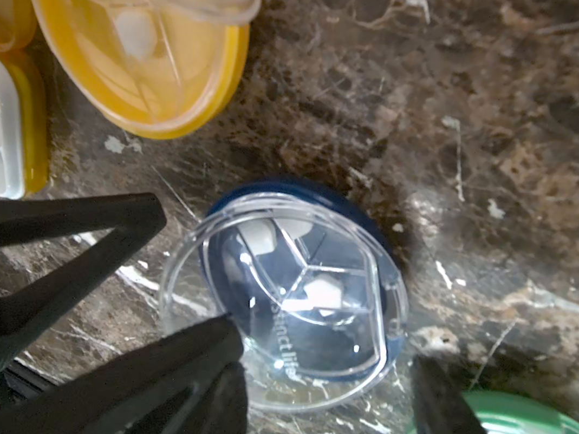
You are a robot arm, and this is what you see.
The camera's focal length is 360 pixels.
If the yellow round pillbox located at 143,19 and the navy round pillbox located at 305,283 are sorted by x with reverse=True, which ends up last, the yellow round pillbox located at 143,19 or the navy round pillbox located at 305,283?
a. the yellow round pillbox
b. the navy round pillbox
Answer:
a
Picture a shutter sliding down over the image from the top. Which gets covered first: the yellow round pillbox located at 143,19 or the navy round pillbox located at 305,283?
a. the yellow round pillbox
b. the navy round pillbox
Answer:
a
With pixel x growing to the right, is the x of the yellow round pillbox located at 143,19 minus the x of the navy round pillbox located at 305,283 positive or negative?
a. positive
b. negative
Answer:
b
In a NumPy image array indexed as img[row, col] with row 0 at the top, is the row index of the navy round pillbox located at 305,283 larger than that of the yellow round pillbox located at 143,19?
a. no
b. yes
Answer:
b
